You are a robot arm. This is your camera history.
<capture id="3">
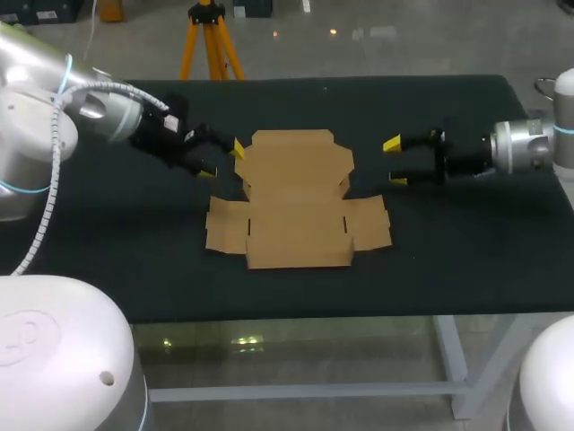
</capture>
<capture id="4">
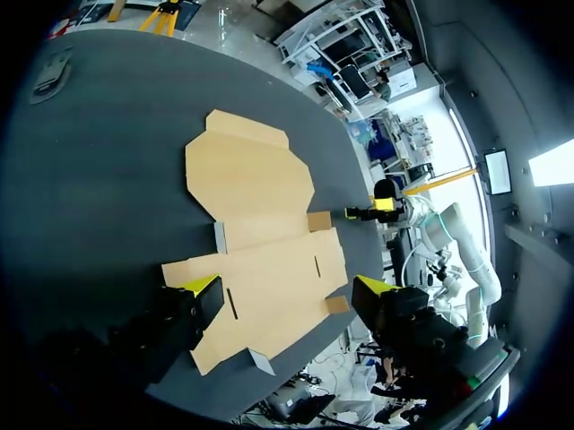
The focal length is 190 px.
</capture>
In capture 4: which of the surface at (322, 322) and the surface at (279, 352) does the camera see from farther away the surface at (322, 322)
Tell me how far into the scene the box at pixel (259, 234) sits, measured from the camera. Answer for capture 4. around 27.4 centimeters
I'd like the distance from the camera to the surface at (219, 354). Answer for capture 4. around 17.1 centimeters
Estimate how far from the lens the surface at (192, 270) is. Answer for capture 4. around 18.6 centimeters
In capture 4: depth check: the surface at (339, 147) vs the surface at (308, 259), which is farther the surface at (339, 147)
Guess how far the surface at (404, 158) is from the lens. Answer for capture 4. around 360.0 centimeters
